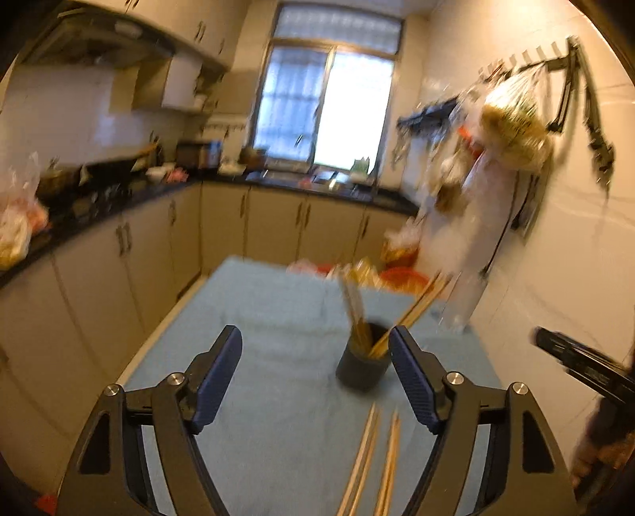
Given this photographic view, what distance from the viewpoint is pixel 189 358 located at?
13.45 inches

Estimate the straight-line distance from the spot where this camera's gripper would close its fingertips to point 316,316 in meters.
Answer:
0.385

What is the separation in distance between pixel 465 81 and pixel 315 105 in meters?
1.301

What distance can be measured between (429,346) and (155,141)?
6.823 ft

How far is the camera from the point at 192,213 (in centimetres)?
142.6

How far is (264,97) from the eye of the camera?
173.8cm

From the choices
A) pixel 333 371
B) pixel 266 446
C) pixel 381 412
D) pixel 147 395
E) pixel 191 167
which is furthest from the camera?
pixel 191 167

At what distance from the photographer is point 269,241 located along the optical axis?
1.593 metres

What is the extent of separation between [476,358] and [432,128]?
1363 millimetres

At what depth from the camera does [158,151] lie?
1325 mm

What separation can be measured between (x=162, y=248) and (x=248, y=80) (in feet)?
4.961

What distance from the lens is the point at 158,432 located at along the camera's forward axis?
0.046 m

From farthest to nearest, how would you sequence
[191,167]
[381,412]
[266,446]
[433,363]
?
[191,167] → [381,412] → [266,446] → [433,363]

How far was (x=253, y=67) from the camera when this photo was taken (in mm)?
1489

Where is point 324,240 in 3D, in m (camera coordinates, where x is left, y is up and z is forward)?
(-0.058, 0.155, 1.558)

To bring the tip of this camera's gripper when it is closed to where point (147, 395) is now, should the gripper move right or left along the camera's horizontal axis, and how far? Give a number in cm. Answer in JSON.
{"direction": "left", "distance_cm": 5.9}

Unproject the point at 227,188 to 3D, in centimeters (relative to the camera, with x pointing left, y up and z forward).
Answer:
(56.9, 48.9, 144.1)

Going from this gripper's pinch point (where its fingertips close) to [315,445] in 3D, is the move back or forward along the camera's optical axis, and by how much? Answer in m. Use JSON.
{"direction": "forward", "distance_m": 0.129}

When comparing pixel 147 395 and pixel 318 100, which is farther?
pixel 318 100

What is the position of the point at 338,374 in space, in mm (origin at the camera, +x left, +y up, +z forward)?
(-38, -180, 371)

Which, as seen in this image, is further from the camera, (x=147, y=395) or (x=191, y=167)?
(x=191, y=167)

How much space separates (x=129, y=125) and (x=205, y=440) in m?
1.790

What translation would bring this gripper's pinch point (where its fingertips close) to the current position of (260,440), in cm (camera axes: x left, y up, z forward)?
(7.2, -19.5, 12.2)

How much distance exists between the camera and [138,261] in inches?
37.66

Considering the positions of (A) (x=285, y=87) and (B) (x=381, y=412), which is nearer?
(B) (x=381, y=412)

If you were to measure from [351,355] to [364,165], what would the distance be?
1.810 m

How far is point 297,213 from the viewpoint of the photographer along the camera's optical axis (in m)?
1.491
